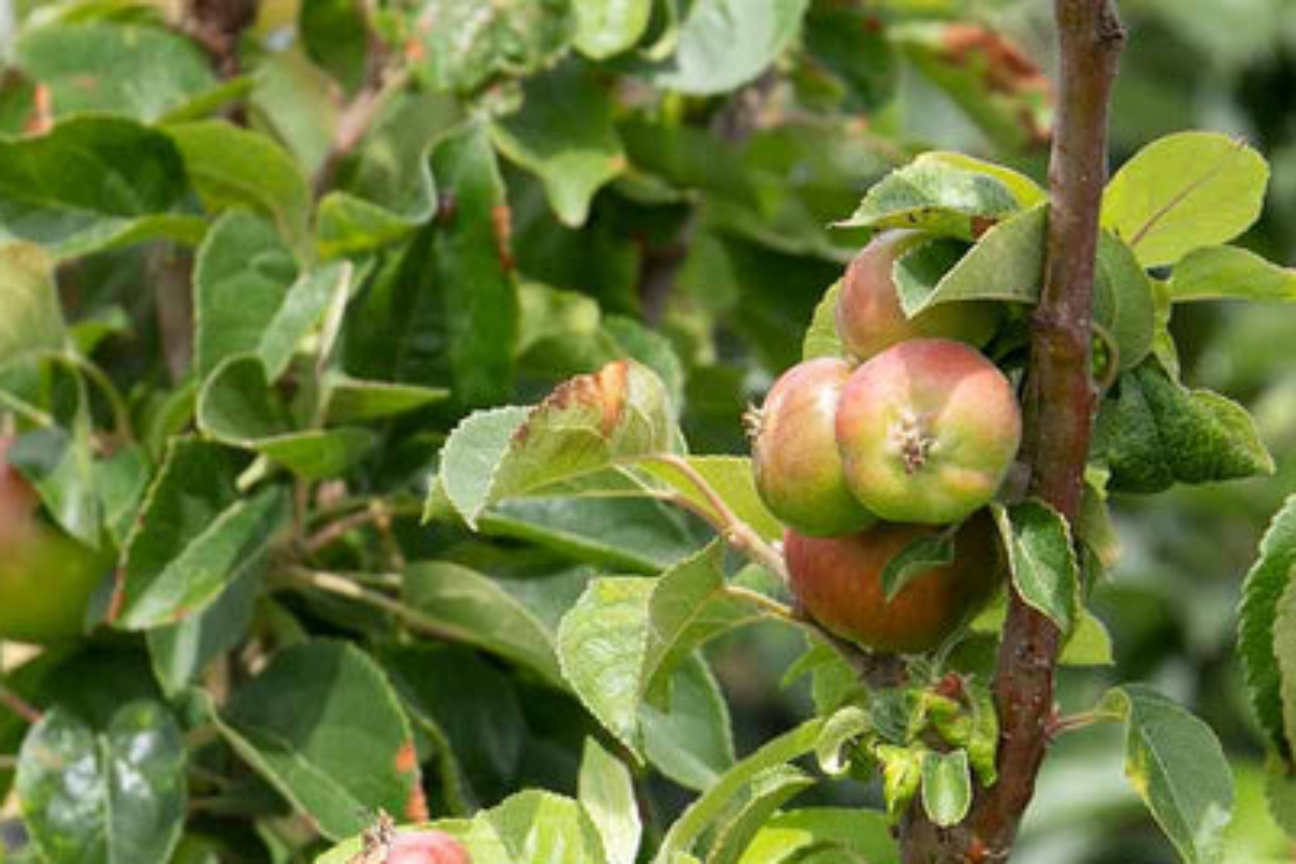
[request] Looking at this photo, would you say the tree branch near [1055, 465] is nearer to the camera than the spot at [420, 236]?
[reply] yes
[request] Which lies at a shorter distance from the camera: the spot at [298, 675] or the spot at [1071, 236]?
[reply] the spot at [1071, 236]
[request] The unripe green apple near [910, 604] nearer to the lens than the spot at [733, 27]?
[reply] yes
